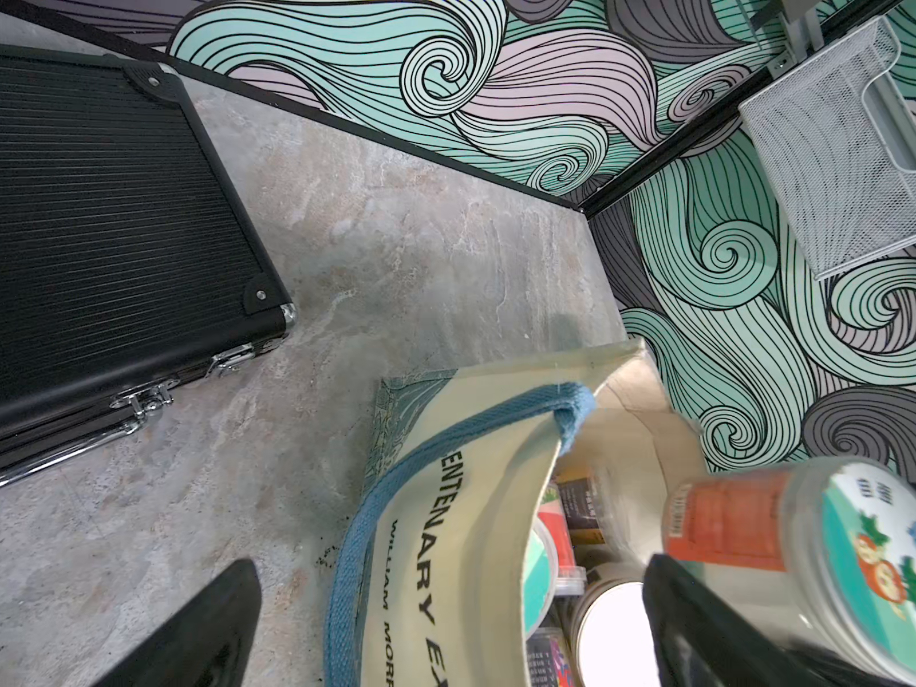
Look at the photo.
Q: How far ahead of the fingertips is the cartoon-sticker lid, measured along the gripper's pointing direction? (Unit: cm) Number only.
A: 4.3
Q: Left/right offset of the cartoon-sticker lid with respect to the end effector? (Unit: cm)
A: 18.6 to the right
